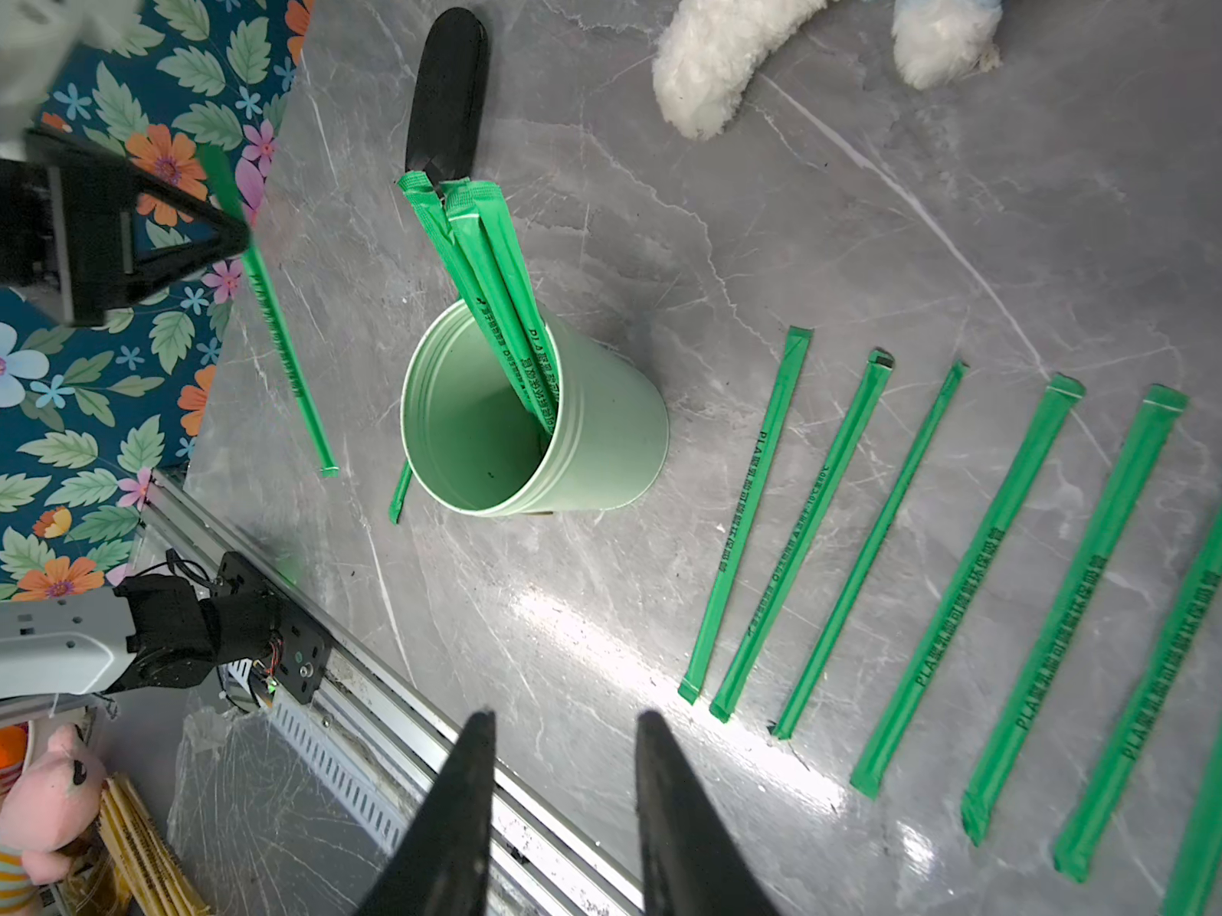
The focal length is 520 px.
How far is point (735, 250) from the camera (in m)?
0.35
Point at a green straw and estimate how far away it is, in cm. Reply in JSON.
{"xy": [1063, 390], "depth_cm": 26.7}
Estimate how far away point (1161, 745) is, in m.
0.24
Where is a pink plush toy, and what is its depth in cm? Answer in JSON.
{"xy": [52, 806], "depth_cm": 63.5}
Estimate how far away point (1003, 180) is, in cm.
28.6
